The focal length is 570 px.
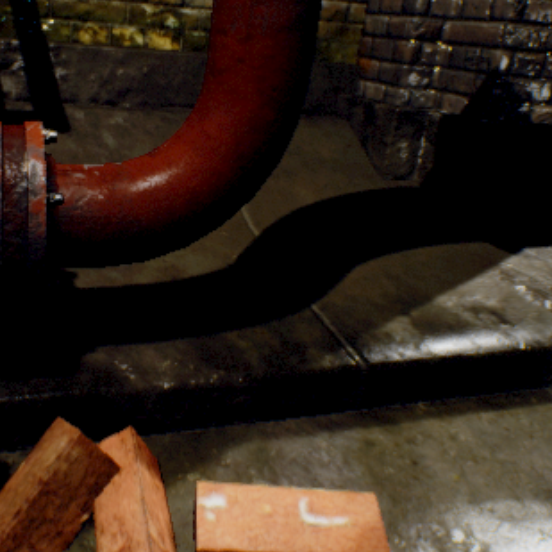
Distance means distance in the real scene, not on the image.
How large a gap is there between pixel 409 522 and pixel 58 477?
2.15 ft

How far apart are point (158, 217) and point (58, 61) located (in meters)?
1.30

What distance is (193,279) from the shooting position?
1.62 meters

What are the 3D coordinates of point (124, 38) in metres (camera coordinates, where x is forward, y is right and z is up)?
(2.19, -0.63, 0.99)

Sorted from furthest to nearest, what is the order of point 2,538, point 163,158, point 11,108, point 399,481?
point 11,108
point 399,481
point 163,158
point 2,538

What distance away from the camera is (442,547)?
1.16 m

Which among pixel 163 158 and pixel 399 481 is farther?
pixel 399 481

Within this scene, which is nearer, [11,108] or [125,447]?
[125,447]

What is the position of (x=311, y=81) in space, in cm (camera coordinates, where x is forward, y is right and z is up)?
(253, 15, 88)

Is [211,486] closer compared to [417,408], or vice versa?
[211,486]

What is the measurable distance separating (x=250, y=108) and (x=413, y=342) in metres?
0.77

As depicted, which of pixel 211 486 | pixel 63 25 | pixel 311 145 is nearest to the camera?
pixel 211 486

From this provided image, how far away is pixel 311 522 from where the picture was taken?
3.45 feet

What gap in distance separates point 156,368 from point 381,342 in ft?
1.93

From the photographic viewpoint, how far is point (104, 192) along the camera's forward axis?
1073mm

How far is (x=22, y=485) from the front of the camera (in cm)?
95

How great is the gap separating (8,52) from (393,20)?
1576mm

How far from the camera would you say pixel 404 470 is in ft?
4.35

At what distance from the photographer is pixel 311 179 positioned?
2.26m

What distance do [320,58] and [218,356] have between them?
1785 millimetres

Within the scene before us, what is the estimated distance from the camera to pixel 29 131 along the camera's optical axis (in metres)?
0.99

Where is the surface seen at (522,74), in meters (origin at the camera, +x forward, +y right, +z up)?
(2.25, 0.89, 0.77)

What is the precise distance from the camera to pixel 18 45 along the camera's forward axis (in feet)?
6.35
